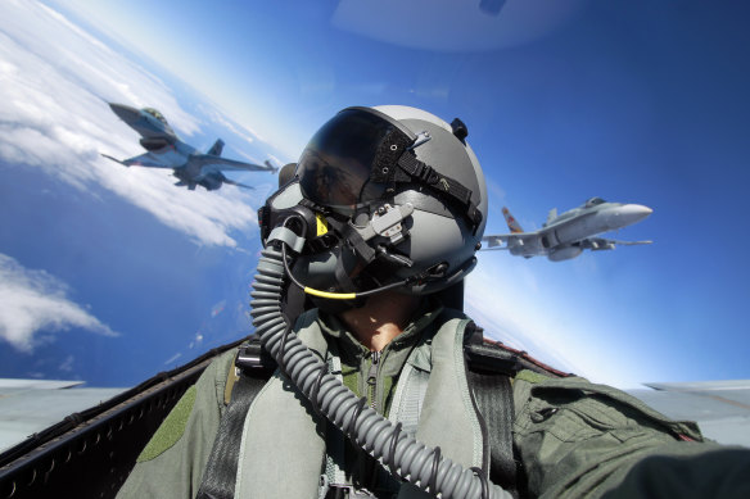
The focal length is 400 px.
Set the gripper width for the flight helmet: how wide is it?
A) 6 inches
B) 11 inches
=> B
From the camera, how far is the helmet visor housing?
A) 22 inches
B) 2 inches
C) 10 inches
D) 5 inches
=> A
